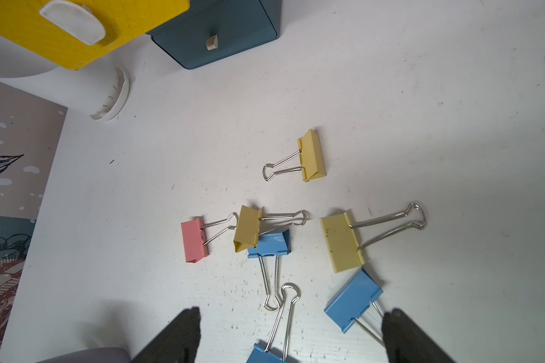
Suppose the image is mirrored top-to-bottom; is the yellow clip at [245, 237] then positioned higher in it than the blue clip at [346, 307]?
no
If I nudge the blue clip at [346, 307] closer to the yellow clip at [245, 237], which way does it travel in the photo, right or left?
left
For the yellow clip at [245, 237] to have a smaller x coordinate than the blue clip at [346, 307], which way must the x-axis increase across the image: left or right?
right
